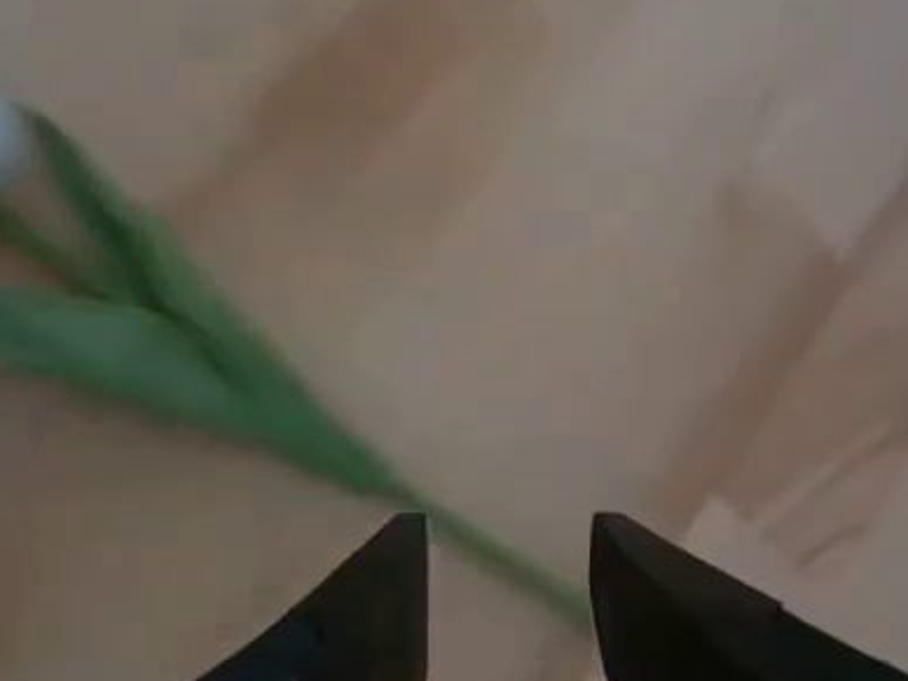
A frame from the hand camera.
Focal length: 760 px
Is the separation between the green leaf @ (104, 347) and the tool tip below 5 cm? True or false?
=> false
